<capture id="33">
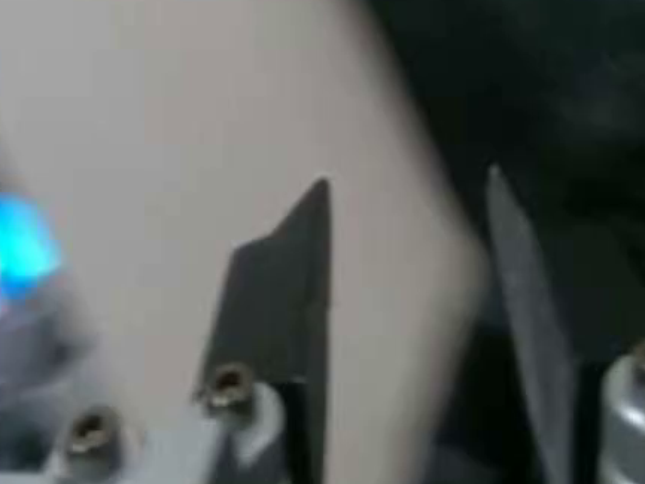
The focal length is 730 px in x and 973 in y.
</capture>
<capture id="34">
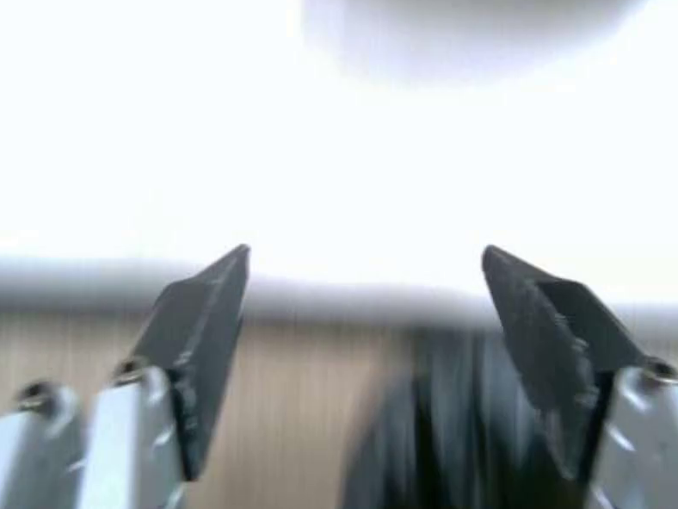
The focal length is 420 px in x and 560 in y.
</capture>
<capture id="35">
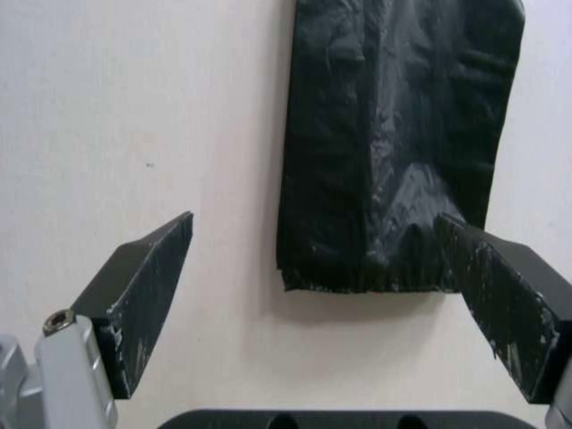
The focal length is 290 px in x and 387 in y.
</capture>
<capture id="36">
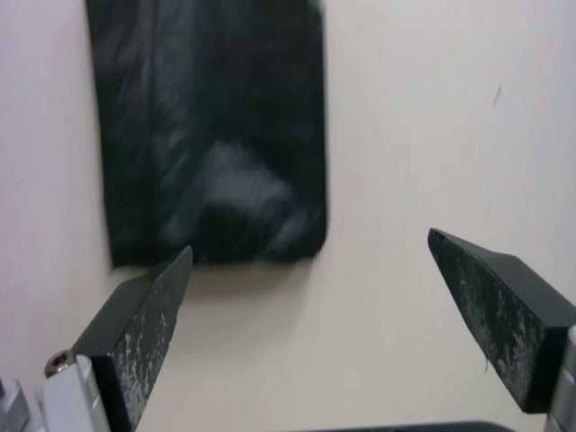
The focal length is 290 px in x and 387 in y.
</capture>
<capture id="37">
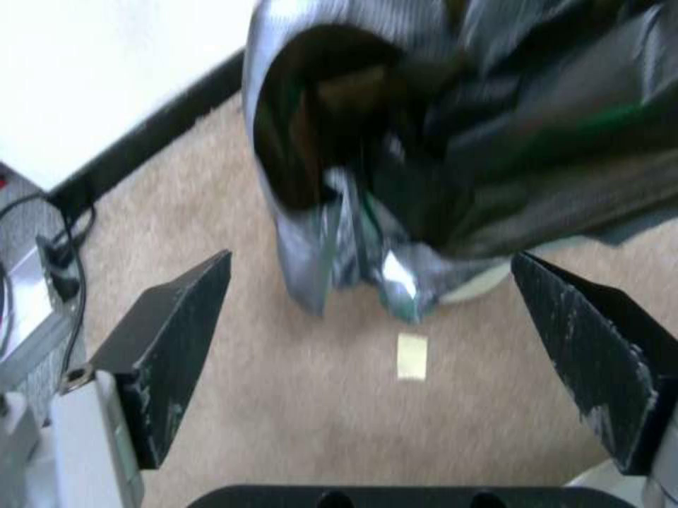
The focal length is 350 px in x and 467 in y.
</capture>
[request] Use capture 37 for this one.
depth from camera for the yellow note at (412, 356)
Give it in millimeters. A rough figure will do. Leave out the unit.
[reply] 427
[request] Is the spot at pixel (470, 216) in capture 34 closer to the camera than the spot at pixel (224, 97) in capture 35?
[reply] no
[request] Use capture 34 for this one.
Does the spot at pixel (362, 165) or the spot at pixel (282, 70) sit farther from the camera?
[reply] spot at pixel (362, 165)
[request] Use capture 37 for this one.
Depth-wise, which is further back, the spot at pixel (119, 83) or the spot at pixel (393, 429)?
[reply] spot at pixel (119, 83)
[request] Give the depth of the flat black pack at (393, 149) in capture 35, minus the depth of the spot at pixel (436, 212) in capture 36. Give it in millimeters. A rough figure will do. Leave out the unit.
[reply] -133
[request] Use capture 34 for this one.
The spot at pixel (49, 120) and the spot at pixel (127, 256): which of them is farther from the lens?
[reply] spot at pixel (127, 256)
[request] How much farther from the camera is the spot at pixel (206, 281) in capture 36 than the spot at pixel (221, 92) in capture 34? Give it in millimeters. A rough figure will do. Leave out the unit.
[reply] 88
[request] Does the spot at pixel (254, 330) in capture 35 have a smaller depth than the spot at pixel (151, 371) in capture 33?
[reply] yes
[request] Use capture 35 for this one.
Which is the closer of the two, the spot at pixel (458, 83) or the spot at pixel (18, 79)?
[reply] spot at pixel (18, 79)
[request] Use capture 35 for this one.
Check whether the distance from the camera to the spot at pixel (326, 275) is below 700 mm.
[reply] yes
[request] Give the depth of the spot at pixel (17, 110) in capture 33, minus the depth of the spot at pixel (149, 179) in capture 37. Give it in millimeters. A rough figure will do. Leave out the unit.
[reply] 106
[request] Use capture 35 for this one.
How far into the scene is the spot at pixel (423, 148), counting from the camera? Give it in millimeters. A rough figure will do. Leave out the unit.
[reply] 365
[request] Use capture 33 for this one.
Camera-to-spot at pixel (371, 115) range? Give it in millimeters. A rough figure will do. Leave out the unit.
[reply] 557
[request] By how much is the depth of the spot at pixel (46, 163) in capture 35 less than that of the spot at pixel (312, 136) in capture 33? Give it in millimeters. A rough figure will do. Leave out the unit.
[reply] 270
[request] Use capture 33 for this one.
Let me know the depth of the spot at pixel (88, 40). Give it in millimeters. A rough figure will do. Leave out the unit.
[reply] 656
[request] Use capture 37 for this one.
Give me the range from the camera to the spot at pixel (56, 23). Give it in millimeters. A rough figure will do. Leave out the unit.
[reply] 461
